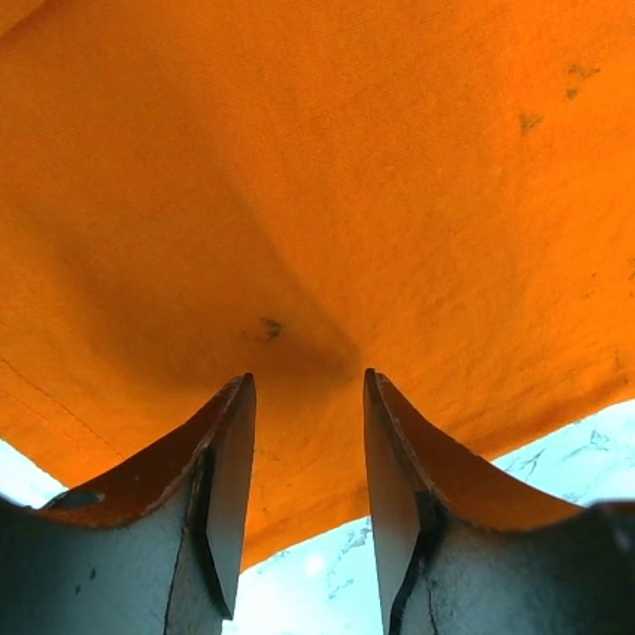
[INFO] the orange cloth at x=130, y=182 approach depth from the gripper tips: 20mm
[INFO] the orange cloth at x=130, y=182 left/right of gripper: left
